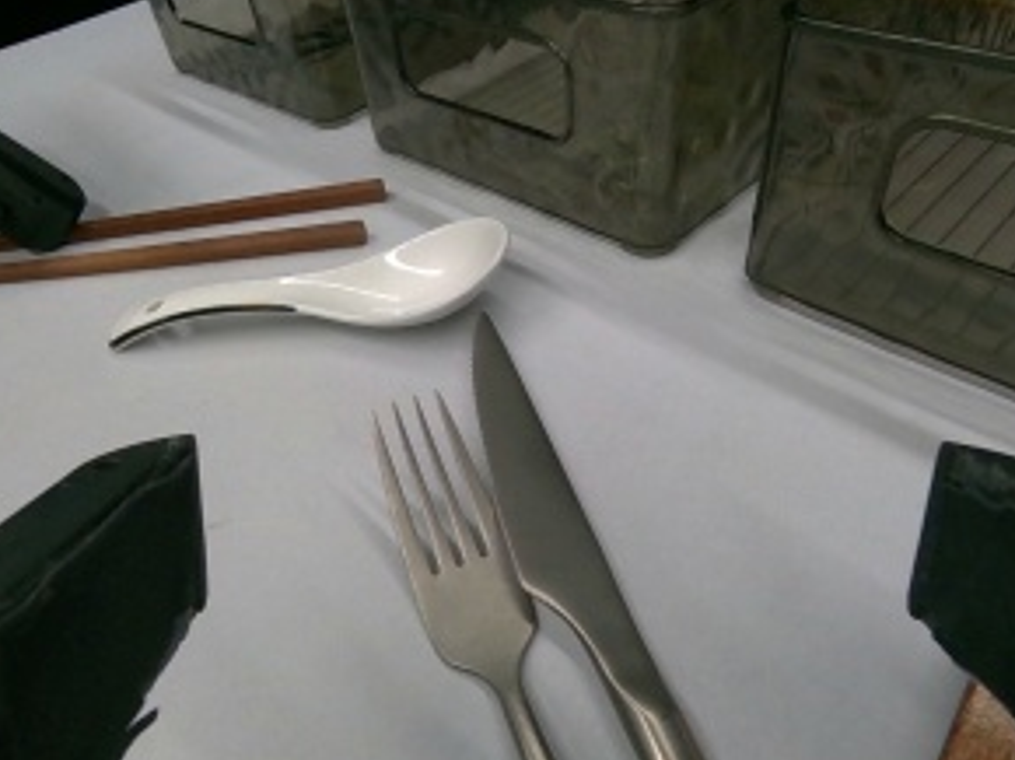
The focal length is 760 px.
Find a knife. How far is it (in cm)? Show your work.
Location: (565, 572)
Endpoints: (543, 600), (606, 570)
Size in pixels = √((606 - 543)² + (600 - 570)²) = 70 px
Real size ≈ 1.5 cm
Distance from the camera = focal length · real size / size in pixels = 760 · 1.5 / 70 = 16.3 cm
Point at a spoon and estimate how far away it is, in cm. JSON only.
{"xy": [414, 281], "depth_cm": 23.0}
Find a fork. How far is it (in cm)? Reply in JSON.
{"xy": [477, 607], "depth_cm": 16.3}
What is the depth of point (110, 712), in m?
0.068
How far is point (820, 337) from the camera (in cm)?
20.9
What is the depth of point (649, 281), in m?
0.236
